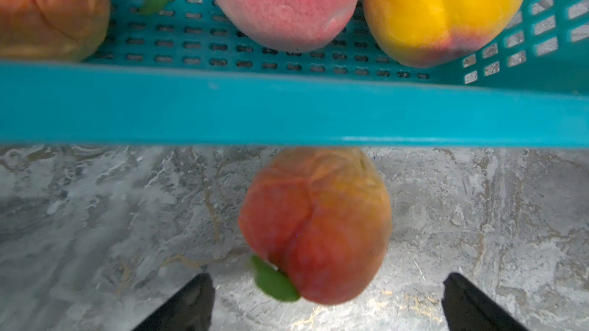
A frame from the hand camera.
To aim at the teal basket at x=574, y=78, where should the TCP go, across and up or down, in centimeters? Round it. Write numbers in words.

eleven centimetres right, seven centimetres up

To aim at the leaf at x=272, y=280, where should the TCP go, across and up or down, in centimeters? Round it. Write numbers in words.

two centimetres left, one centimetre up

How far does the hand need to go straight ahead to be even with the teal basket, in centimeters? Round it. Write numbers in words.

five centimetres

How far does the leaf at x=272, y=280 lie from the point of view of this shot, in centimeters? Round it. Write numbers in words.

nine centimetres

